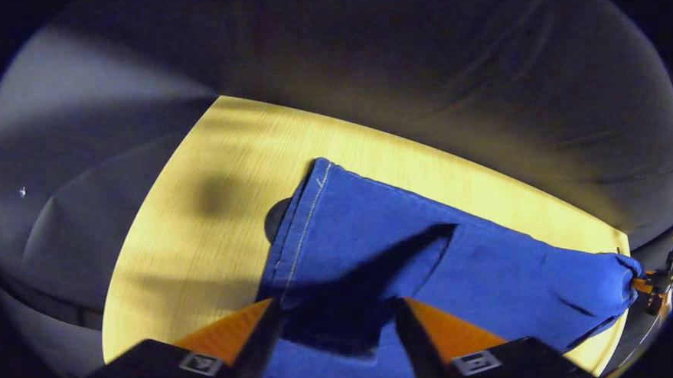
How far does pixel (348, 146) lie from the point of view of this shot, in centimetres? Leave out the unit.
23.0
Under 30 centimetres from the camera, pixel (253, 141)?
Yes
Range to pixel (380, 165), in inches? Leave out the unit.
9.0
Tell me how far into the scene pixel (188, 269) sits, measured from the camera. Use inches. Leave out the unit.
6.5
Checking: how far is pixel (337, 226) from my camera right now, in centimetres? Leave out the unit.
19.7
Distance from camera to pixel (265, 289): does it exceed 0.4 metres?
No
